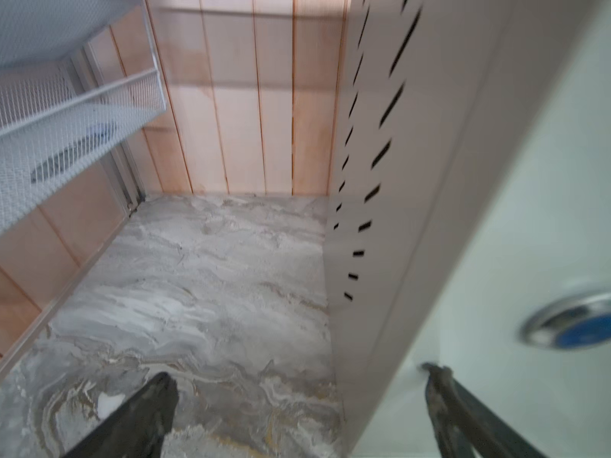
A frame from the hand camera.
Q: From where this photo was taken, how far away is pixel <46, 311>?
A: 31.1 cm
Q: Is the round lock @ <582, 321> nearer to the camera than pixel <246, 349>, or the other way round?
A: The round lock @ <582, 321>
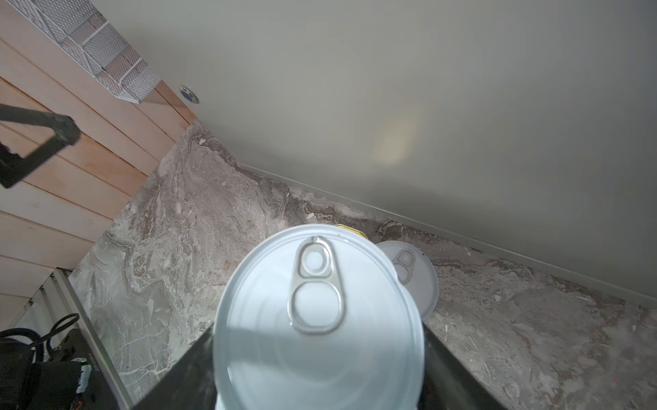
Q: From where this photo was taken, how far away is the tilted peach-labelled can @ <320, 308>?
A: 8.2 cm
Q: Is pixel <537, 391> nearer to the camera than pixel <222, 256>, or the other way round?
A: Pixel <537, 391>
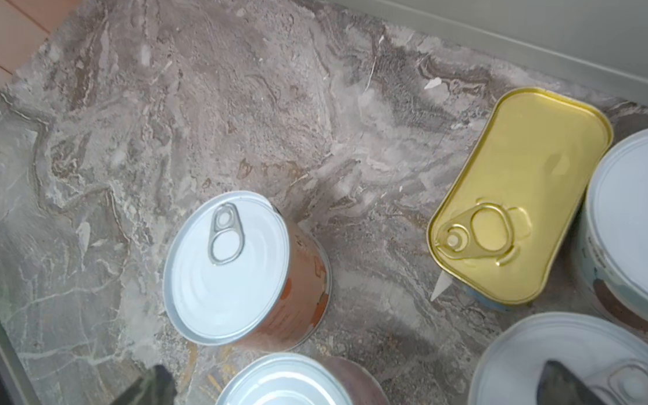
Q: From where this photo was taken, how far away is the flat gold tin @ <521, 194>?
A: 17.9 cm
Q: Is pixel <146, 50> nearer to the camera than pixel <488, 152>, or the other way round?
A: Pixel <488, 152>
